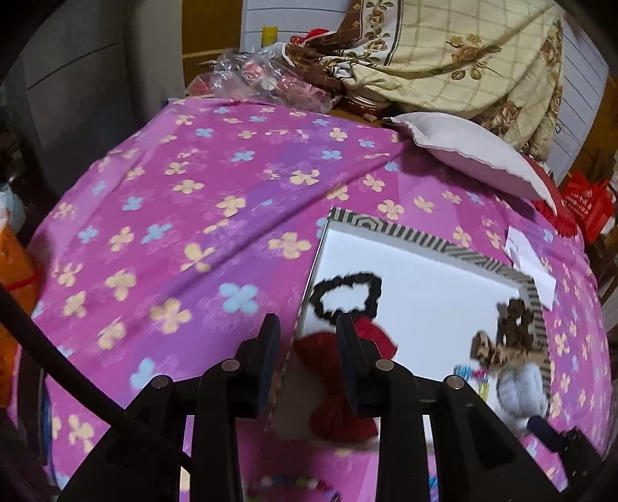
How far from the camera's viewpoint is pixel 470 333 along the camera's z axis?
22.2 cm

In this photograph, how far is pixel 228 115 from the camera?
0.463 metres

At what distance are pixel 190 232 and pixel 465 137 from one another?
0.483 m

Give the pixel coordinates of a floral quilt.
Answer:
(464, 58)

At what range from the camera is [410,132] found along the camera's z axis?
0.458m

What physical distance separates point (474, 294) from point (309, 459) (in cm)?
27.0

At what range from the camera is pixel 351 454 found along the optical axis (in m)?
0.149

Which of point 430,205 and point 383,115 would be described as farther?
point 383,115

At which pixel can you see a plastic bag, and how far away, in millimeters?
(270, 77), 593 millimeters

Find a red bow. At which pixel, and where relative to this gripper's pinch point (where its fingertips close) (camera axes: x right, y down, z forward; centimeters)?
(336, 386), offset (2.1, 6.5, 3.6)

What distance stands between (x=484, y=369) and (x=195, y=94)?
3.242ft

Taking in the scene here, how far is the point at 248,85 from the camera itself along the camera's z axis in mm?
553

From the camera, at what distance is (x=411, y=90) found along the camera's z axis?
1.846ft

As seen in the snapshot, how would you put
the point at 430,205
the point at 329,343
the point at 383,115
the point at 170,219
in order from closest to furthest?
1. the point at 329,343
2. the point at 170,219
3. the point at 430,205
4. the point at 383,115

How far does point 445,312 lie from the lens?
23.5 centimetres

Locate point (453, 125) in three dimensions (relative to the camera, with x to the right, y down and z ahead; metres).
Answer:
(0.282, -0.261, 0.347)

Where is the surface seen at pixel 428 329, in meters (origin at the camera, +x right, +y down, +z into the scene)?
(0.127, 0.075, 0.222)

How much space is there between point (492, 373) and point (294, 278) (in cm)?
26.2

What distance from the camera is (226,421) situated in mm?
52

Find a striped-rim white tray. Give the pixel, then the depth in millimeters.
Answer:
(425, 239), 258 millimeters

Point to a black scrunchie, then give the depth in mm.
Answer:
(348, 295), 236 mm

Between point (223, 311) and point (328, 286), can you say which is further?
point (328, 286)
